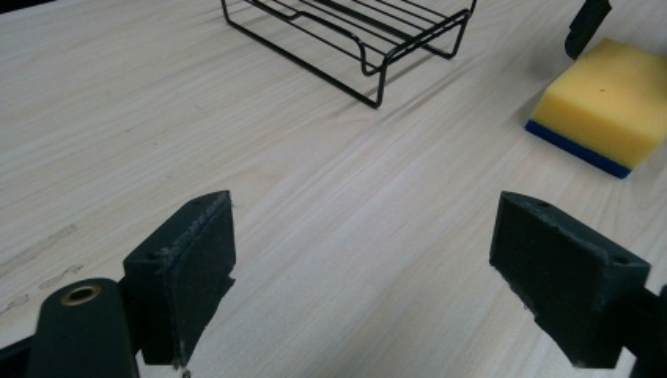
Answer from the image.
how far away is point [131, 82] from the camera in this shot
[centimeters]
roughly 27.1 centimetres
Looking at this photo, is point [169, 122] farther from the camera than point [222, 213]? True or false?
true
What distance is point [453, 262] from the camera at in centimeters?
roughly 17.9 centimetres
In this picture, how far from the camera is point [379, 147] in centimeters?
roughly 23.2 centimetres
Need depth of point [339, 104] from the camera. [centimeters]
roughly 26.0 centimetres
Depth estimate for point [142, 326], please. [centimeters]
roughly 6.7 centimetres
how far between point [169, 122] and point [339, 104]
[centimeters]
roughly 12.4 centimetres
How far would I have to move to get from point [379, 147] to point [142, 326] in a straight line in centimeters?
roughly 18.8 centimetres
